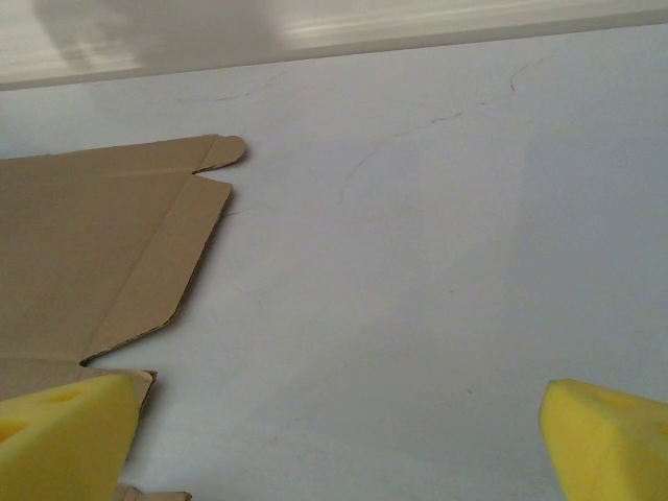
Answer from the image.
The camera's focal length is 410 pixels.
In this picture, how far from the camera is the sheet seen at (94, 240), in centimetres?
Approximately 29.1 centimetres
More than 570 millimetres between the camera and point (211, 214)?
No
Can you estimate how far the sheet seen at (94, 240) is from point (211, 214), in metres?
Approximately 0.091 metres
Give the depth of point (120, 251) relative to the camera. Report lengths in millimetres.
Approximately 277 millimetres
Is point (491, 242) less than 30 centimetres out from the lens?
Yes
